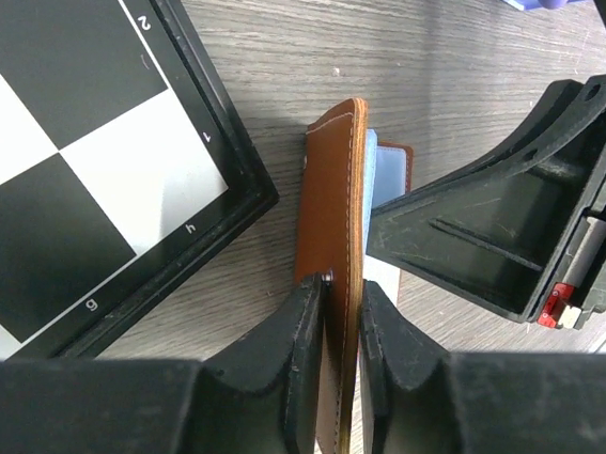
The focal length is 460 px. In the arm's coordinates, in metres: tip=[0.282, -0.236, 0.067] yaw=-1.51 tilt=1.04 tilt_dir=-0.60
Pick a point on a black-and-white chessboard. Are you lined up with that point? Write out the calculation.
Black-and-white chessboard: pixel (77, 163)
Going straight down, the gripper lands at: (244, 264)
Error right in the image ≈ -0.065 m
Error up in the image ≈ 0.038 m
Image right, in the arm's axes = (cos(yaw), sin(yaw)) = (cos(-1.51), sin(-1.51)) = (0.061, -0.998)
Image up, in the arm's axes = (-sin(yaw), cos(yaw)) = (0.998, 0.061)
Move = error right × image right + error up × image up = -0.065 × (0.061, -0.998) + 0.038 × (0.998, 0.061) = (0.034, 0.067) m
Target = tip + move = (0.282, -0.236) + (0.034, 0.067) = (0.316, -0.169) m
Distance to move = √(0.034² + 0.067²) = 0.075 m
Lined up (within 0.02 m)? 0.075 ≥ 0.02, so no
